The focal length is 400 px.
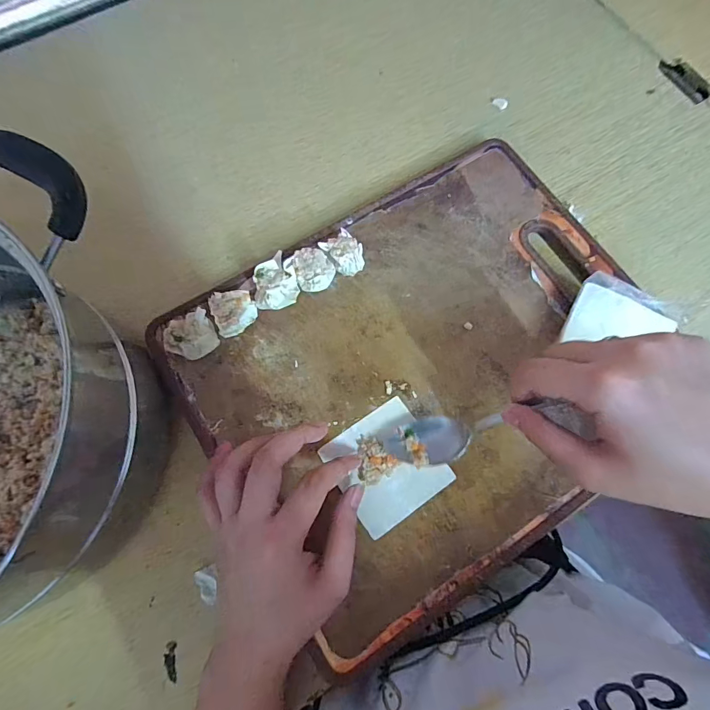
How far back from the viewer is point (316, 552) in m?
0.257

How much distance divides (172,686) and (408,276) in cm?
35.2

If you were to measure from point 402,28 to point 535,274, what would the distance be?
0.320 meters

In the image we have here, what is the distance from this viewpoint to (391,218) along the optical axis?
362 millimetres

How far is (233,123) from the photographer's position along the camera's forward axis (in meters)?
0.408

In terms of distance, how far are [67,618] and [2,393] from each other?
0.546 feet

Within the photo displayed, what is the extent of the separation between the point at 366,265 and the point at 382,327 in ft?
0.195

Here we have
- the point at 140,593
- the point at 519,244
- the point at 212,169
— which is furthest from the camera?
the point at 212,169

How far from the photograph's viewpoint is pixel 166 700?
0.275 m

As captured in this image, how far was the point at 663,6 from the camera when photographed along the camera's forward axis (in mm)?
468

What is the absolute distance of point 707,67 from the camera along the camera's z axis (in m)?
0.437

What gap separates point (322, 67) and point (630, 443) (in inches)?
17.73

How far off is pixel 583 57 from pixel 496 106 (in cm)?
12.3

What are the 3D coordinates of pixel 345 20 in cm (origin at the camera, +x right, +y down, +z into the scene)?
(-1.0, -36.2, 43.4)

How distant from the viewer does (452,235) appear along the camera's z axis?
359mm

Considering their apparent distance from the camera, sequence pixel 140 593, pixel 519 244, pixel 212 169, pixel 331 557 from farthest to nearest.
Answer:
pixel 212 169
pixel 519 244
pixel 140 593
pixel 331 557

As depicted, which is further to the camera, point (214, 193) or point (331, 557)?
point (214, 193)

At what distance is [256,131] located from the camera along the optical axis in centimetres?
40.6

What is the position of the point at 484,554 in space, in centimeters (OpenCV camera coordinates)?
(9.2, 14.2, 28.6)

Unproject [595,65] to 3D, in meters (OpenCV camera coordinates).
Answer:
(0.259, -0.311, 0.431)

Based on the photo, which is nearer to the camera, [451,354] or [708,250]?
[451,354]

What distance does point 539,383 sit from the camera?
8.83 inches
